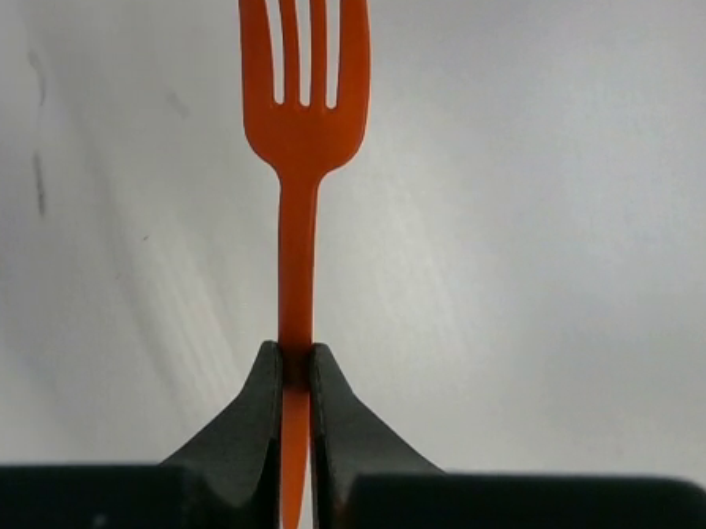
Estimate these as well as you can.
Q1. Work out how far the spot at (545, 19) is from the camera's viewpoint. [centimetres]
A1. 25.4 centimetres

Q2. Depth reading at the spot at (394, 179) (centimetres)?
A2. 26.3 centimetres

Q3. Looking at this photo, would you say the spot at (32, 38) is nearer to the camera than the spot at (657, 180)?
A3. yep

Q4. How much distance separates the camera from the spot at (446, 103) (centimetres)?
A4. 25.8 centimetres

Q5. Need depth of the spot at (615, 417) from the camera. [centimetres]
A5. 29.9 centimetres

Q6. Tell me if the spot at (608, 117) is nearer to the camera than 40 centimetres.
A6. yep

